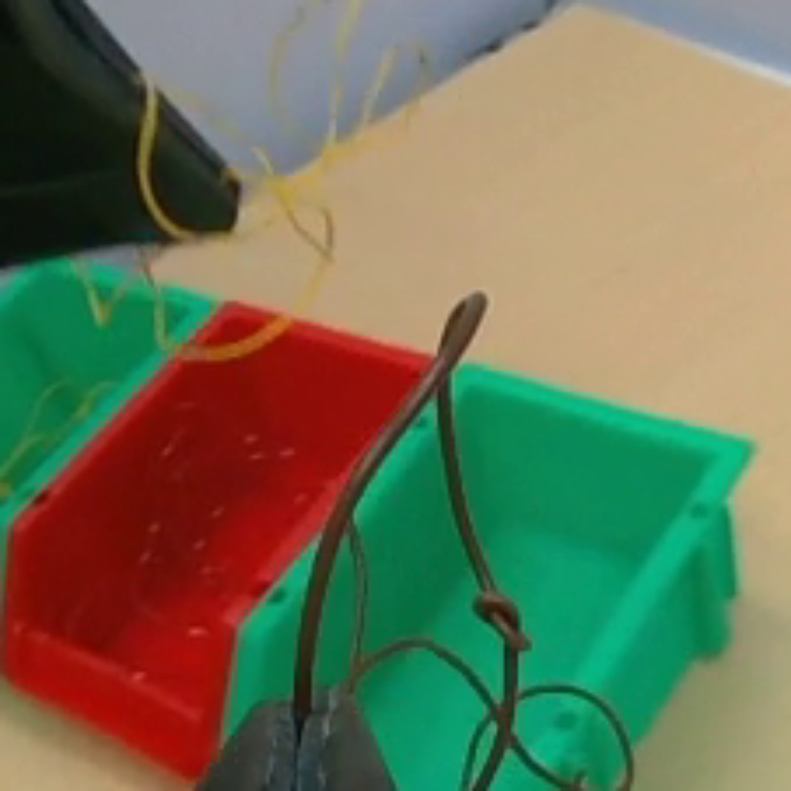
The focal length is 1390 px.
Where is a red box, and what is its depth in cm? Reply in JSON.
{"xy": [145, 558], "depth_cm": 57.5}
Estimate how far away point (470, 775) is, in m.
0.484
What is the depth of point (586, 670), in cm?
42.5
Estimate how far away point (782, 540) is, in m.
0.526
